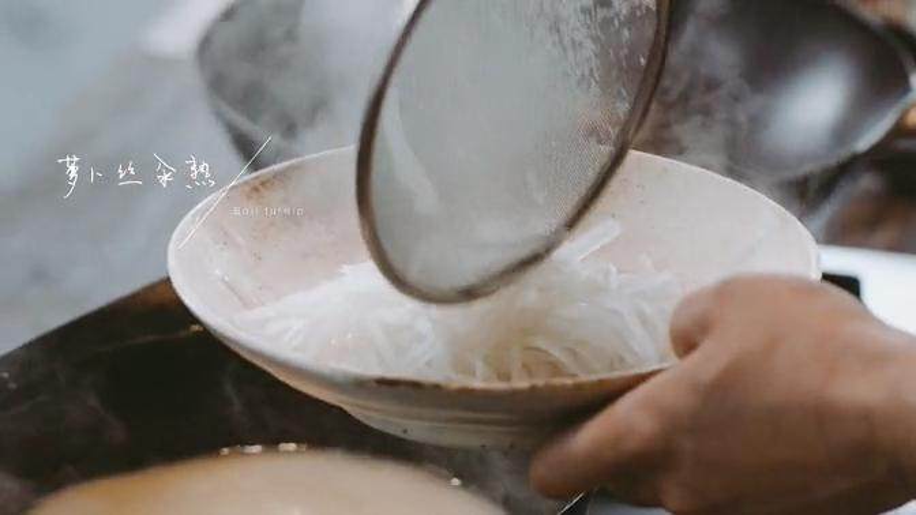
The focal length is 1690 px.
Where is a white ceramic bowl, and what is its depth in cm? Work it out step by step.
Position in the image: (327, 236)
Opposite edges: (180, 296), (813, 263)
Span in pixels = √((813 - 180)² + (296 - 263)²) = 634 px
Real span ≈ 22.5 cm
Distance = focal length × real span / span in pixels = 1690 × 22.5 / 634 = 60.0 cm
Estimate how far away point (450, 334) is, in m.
0.57
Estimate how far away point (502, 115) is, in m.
0.57
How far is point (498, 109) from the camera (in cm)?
57.0
